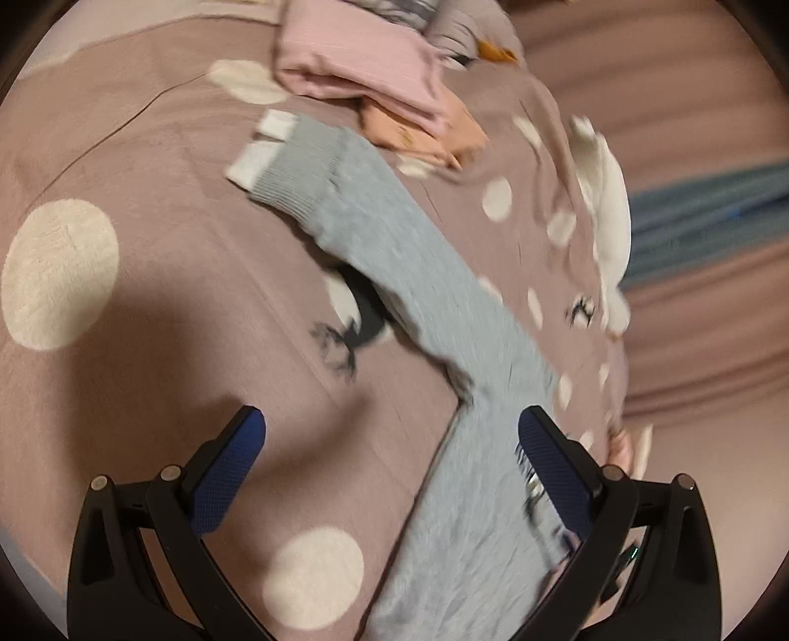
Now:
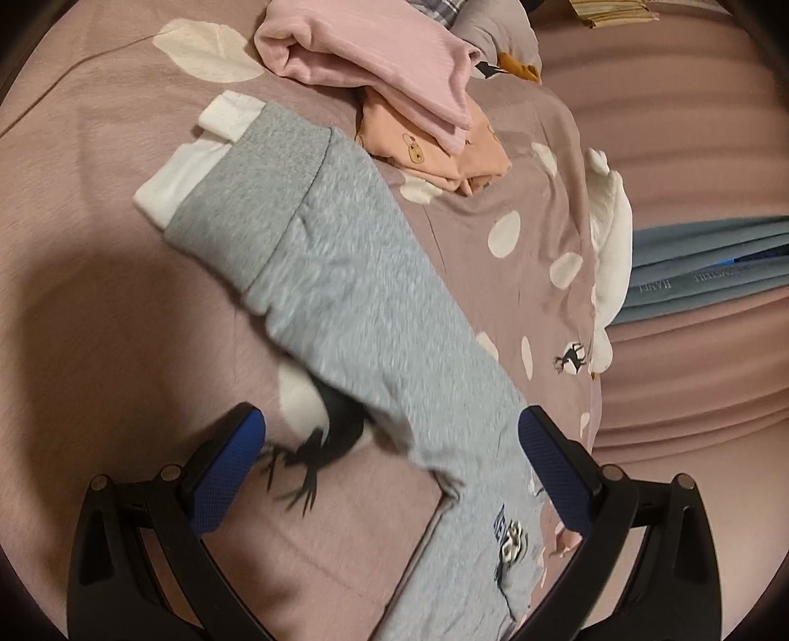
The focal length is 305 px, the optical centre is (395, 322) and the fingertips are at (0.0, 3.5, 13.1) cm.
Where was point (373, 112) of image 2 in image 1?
[370, 113]
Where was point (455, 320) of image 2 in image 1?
[456, 262]
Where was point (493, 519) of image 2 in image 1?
[513, 446]
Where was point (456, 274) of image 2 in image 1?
[454, 230]
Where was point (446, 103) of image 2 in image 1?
[424, 99]
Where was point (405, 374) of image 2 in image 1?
[414, 290]
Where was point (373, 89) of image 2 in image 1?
[367, 96]
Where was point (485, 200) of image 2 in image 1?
[474, 172]
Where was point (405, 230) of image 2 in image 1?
[405, 195]
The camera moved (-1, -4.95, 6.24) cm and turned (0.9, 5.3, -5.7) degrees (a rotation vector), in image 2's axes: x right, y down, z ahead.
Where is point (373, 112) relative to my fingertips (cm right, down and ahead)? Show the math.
Match in image 1: (370, 113)
Lens distortion: too large to triangulate
Depth by eye ≈ 17.2 cm
Right of the camera ≈ -1.5 cm
Down from the camera ≈ -14.4 cm
From the fingertips = (right, down, depth) − fingertips = (-1.5, -14.4, 17.2) − (0.0, 3.5, 13.1) = (-1.5, -17.9, 4.1) cm
Would the fingertips close on that exact spot? no
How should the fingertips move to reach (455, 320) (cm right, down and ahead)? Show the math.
Match in image 1: (456, 262)
Lens distortion: small
With the camera's turn undone = (456, 262) rotated by (-0.9, -5.3, 5.7) degrees = (432, 273)
Parallax in y = 273 − 320 = -47 px
Pixels from centre = 273 − 322 = -49 px
Depth = (focal length × move down − pixels from centre × move ahead) ÷ parallax = (305 × (-4.95) − (-49) × 6.24) ÷ (-47) = (-1509.75 − (-305.76)) ÷ (-47) = -1203.99 ÷ (-47) = 25.6 cm
Right of the camera = (x − centre x) × depth ÷ focal length = (455 − 395) × 25.6 ÷ 305 = 5.0 cm
Down from the camera = (y − centre y) × depth ÷ focal length = (320 − 322) × 25.6 ÷ 305 = -0.2 cm
From the fingertips = (right, down, depth) − fingertips = (5.0, -0.2, 25.6) − (0.0, 3.5, 13.1) = (5.0, -3.7, 12.5) cm
Would the fingertips close on that exact spot? no
